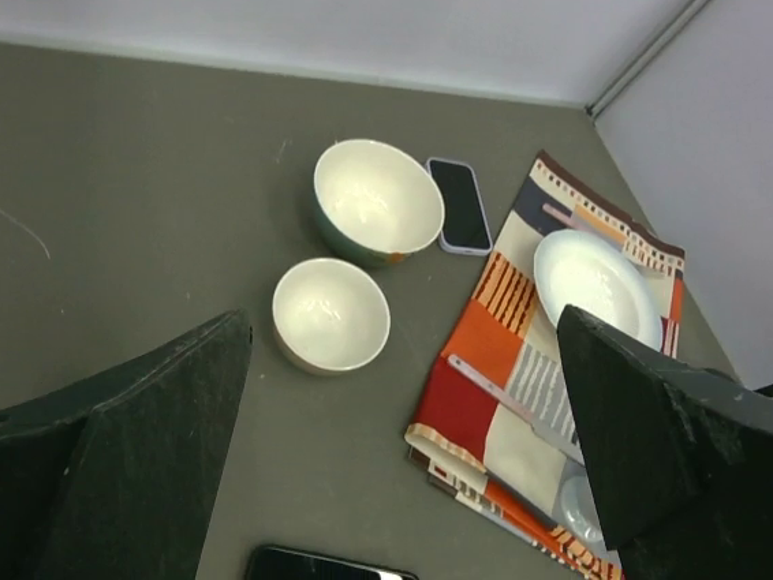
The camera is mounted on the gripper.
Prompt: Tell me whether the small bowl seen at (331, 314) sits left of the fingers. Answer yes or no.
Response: yes

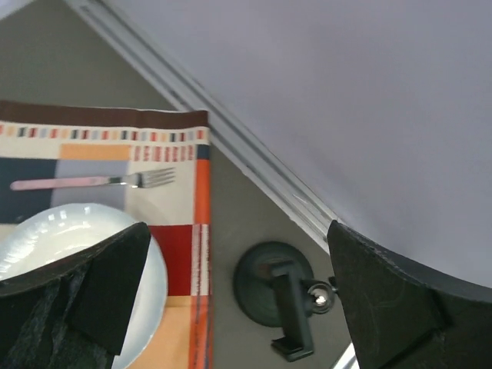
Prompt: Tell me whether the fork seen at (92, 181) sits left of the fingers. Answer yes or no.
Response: yes

